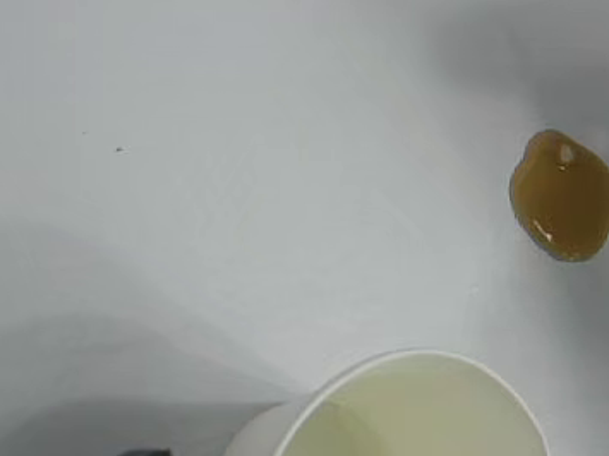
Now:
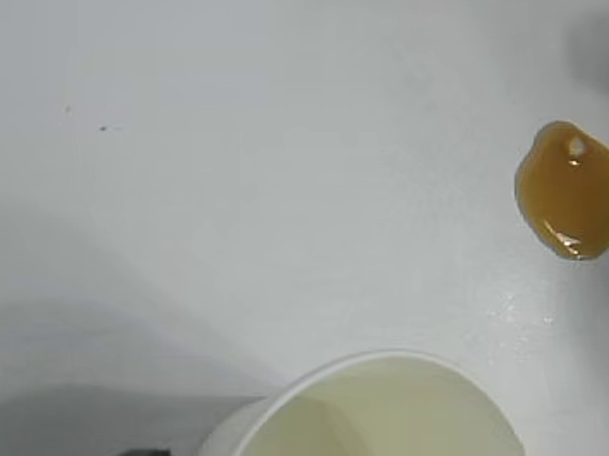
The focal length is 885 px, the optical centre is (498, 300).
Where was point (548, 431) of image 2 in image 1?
[549, 426]
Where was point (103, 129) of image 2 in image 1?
[118, 149]
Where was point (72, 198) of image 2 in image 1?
[92, 215]
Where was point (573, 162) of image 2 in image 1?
[563, 168]
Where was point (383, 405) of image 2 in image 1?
[397, 405]
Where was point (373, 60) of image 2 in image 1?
[371, 76]
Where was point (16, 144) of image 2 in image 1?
[36, 166]
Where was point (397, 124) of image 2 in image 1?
[396, 136]
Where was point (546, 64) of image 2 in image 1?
[533, 75]
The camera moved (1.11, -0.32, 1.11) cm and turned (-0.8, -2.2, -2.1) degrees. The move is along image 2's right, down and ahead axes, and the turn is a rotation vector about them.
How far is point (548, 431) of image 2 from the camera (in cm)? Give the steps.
In image 1: (549, 426)
Lens distortion: small
Corrected for the turn = (549, 426) rotated by (0.8, 2.2, 2.1) degrees = (579, 416)
Disparity in x = 579 - 548 = 31 px
Pixels from centre = 579 - 498 = 81 px
Depth = (focal length × move right - pixels from centre × move ahead) / disparity = (885 × 1.11 - 81 × 1.11) / 31 = (982.35 - 89.91) / 31 = 892.44 / 31 = 28.8 cm
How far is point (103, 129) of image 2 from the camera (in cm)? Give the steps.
In image 1: (118, 149)
Lens distortion: small
Corrected for the turn = (118, 149) rotated by (0.8, 2.2, 2.1) degrees = (163, 126)
Disparity in x = 163 - 103 = 60 px
Pixels from centre = 163 - 498 = -335 px
Depth = (focal length × move right - pixels from centre × move ahead) / disparity = (885 × 1.11 - (-335) × 1.11) / 60 = (982.35 - (-371.85)) / 60 = 1354.2 / 60 = 22.6 cm
